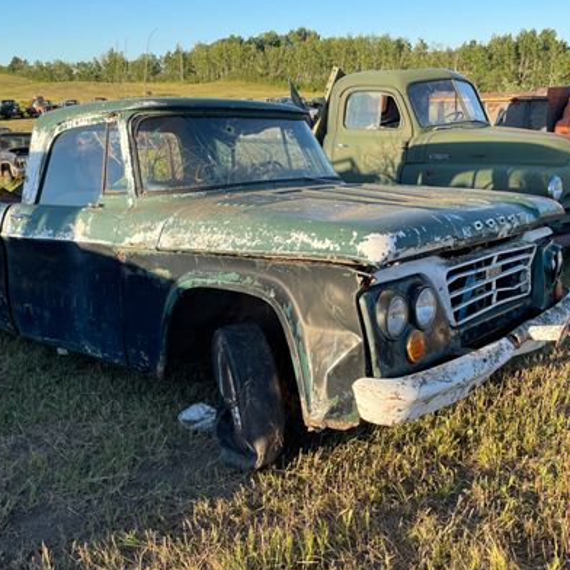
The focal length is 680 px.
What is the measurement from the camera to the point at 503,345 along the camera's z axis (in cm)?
298

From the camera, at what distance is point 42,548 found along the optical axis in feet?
8.34

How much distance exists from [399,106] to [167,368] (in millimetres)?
4826

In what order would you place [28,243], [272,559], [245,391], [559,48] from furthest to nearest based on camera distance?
[559,48] > [28,243] > [245,391] > [272,559]

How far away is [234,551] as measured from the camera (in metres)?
2.50

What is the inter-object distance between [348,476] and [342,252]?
1.07 m

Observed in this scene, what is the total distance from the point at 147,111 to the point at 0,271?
1.49m

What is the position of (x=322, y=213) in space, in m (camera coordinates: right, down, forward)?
(0.16, -0.31, 2.96)

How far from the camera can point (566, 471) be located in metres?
3.04

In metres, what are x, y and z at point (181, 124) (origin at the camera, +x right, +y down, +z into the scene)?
(-0.57, -0.88, 3.66)

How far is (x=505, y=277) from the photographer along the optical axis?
3.32 m

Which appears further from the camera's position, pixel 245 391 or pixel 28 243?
pixel 28 243

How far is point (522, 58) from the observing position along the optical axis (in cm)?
3738

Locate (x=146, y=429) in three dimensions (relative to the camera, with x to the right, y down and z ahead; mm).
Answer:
(-730, 761, 3517)

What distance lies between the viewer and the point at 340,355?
263 cm

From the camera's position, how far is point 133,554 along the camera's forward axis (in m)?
2.57

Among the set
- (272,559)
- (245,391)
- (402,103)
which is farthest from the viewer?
(402,103)

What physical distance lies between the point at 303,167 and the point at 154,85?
10.5m

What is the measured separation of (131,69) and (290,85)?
179 cm

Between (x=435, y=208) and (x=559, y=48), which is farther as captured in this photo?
(x=559, y=48)

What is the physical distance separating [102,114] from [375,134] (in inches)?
161

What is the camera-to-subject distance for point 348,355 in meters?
2.62

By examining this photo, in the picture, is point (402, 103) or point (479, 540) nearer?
point (479, 540)
